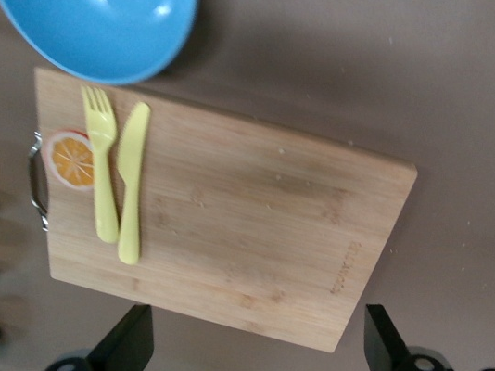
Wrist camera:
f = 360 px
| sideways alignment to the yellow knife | 125 mm left |
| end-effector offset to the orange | 183 mm left, 68 mm up and 164 mm forward |
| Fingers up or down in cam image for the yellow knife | Up |
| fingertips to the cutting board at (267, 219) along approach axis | 170 mm |
